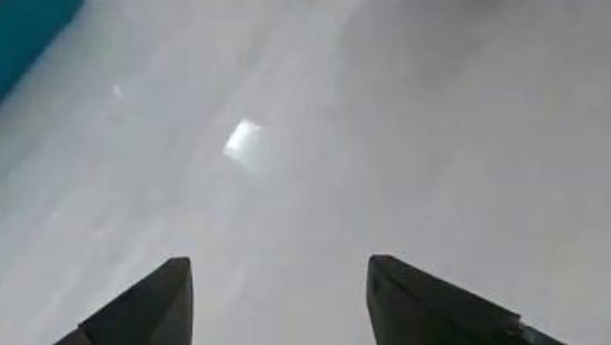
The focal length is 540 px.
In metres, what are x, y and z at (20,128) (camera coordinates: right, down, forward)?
(-0.147, -0.023, 0.264)

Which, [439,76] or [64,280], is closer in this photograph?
[64,280]

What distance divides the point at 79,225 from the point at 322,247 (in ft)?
0.403

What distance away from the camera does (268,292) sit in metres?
0.264

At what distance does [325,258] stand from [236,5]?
16.9 centimetres

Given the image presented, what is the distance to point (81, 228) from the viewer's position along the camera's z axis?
0.251 meters

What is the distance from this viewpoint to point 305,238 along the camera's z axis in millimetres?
282

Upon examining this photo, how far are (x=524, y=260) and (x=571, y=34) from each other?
0.186 m

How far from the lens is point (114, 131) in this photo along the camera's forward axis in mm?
278

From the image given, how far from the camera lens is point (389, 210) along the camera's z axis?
304 millimetres

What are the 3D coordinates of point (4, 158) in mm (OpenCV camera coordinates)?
(-151, -7, 254)

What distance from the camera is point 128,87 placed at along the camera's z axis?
29.2 cm

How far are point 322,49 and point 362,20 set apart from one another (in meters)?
0.040

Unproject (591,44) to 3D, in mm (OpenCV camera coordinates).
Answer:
(196, -88, 411)

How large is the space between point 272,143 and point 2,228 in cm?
14.6

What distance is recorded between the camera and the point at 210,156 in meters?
0.288

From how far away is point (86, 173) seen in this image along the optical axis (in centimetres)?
26.3

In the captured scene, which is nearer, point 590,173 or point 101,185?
point 101,185

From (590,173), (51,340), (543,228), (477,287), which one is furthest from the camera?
(590,173)

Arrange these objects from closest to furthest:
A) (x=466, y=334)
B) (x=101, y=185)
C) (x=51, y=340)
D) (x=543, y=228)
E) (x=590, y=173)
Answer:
(x=466, y=334), (x=51, y=340), (x=101, y=185), (x=543, y=228), (x=590, y=173)

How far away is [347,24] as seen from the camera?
1.175 feet

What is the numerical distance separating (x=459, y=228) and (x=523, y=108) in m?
0.103

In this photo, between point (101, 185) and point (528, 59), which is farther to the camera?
point (528, 59)
